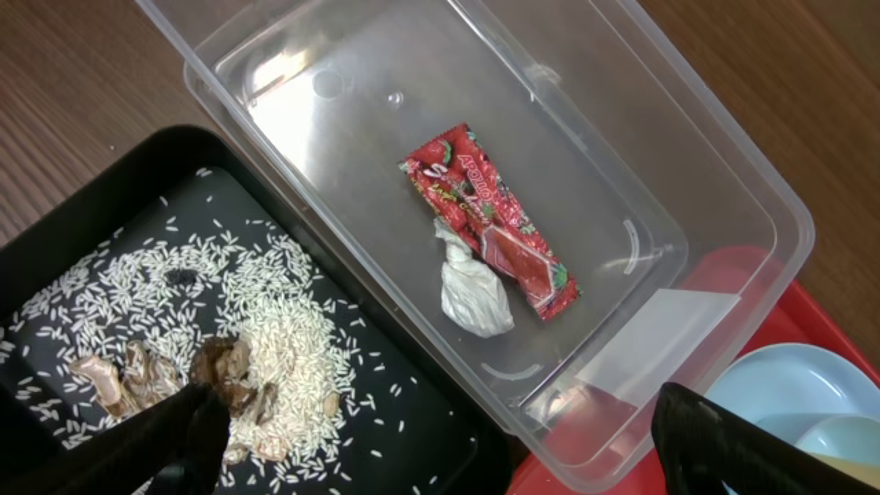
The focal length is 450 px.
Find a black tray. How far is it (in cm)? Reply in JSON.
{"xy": [465, 455], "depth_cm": 27.8}
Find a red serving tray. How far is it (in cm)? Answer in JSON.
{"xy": [799, 322], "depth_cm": 32.7}
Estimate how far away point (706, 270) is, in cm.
28.4
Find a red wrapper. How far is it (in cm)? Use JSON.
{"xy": [450, 169], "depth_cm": 28.0}
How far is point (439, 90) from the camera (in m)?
0.31
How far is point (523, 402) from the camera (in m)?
0.28
